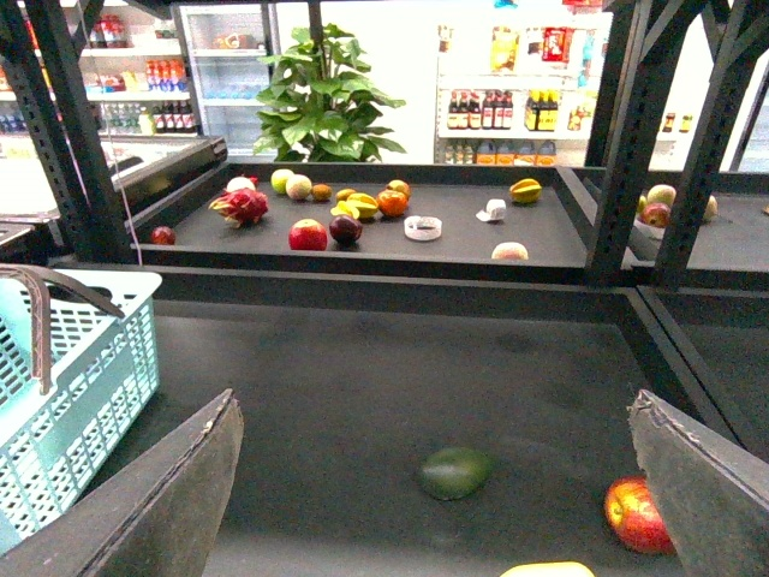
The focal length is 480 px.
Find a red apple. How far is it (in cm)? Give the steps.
Pixel: (308, 235)
Edges: (290, 233), (326, 235)
Size in the image = √((326 - 290)² + (235 - 233)²) = 36 px
Physical size ≈ 8.6 cm
Distance from the camera = focal length × physical size / size in the image = 480 × 8.6 / 36 = 114.7 cm
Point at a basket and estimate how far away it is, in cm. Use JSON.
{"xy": [89, 357], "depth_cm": 52.5}
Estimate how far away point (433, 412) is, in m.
0.71
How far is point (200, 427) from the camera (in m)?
0.08
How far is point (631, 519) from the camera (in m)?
0.51
